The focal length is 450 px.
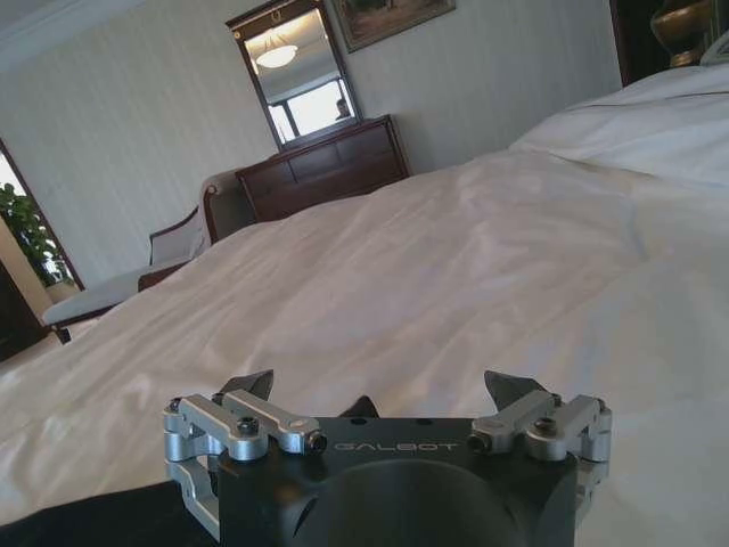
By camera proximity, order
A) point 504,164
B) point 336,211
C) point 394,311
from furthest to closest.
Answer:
point 336,211 → point 504,164 → point 394,311

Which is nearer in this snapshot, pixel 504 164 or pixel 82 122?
pixel 504 164

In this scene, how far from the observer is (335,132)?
9.583 ft

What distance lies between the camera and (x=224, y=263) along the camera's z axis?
125.6 cm

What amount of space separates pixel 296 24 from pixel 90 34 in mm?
1609

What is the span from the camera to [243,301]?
0.73 metres

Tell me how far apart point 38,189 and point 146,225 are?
100.2 centimetres

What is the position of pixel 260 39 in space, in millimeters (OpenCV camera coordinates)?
(-711, -1720, 3194)

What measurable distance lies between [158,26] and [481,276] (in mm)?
3688

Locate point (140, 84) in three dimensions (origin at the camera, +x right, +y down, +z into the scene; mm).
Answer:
(-1691, -1497, 3431)

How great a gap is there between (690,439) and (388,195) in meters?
1.09

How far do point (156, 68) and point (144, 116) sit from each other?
1.249 feet

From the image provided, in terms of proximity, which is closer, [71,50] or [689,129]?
[689,129]

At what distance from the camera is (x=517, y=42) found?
3.00 meters

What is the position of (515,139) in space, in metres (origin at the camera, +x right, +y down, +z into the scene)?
(1.127, -0.995, 3.199)

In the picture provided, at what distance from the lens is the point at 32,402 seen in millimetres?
649

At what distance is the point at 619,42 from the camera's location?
282.4 centimetres

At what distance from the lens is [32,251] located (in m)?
4.76

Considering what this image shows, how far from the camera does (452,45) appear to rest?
3057mm

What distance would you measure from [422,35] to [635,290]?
3199mm

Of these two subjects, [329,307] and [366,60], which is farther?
[366,60]

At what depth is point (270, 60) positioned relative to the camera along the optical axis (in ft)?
10.62

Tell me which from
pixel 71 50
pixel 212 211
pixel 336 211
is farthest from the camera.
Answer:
pixel 71 50
